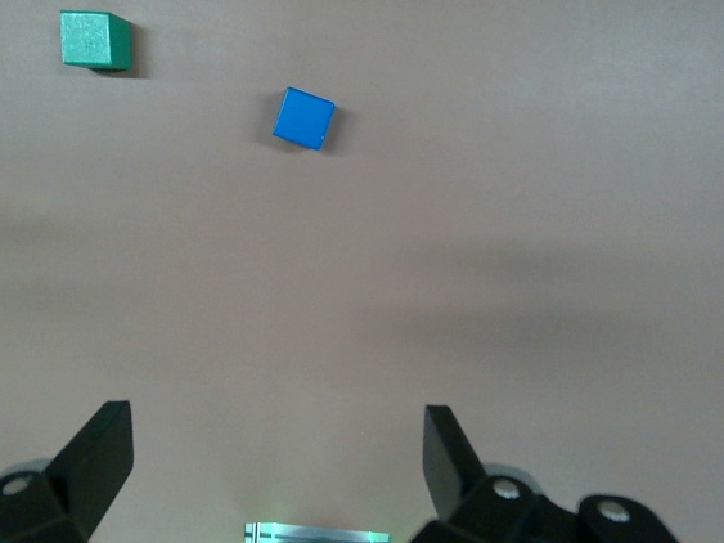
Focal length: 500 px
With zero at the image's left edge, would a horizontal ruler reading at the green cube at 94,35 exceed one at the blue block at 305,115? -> No.
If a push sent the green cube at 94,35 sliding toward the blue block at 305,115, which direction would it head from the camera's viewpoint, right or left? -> Right.
